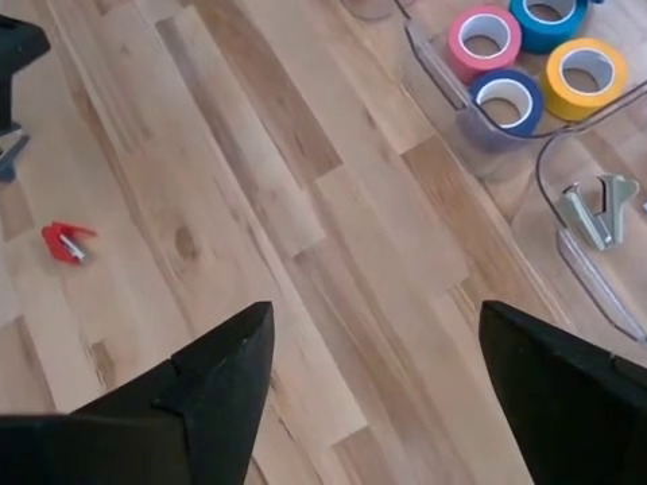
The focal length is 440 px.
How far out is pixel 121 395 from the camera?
6.3cm

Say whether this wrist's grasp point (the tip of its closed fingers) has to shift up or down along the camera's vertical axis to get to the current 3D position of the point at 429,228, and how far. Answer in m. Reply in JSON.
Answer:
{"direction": "up", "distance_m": 0.030}

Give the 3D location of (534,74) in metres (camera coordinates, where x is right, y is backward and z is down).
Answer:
(0.184, -0.370, -0.146)

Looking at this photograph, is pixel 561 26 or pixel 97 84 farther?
pixel 97 84

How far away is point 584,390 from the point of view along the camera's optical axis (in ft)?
0.22

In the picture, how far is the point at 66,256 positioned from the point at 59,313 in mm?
51

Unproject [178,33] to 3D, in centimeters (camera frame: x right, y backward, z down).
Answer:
(-14.4, -43.8, -20.9)

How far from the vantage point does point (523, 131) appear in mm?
338

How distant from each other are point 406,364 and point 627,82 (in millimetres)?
306

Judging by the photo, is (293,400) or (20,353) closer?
(293,400)

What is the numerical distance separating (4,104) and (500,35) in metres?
0.42

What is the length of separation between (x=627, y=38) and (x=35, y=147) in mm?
558

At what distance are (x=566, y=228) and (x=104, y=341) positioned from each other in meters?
0.40

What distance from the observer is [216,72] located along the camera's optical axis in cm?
42.2

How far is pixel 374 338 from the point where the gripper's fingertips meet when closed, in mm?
248

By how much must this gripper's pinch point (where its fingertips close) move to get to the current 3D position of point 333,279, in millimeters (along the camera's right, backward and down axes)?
(-6, -254, 12)

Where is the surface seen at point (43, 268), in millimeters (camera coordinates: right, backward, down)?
(-252, -401, 24)

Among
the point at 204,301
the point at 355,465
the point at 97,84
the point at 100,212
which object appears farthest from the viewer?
the point at 97,84

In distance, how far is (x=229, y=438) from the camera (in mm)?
76

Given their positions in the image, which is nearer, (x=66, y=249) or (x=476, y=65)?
(x=476, y=65)

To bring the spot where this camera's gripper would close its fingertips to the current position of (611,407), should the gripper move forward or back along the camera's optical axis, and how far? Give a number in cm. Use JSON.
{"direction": "back", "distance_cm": 4.8}

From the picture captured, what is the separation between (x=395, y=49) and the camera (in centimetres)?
40.1

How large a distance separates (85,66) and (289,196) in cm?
25.8

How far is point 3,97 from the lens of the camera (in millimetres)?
361

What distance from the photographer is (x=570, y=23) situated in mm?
349

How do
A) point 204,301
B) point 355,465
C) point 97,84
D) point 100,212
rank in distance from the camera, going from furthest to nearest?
1. point 97,84
2. point 100,212
3. point 204,301
4. point 355,465

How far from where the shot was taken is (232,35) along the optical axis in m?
0.43
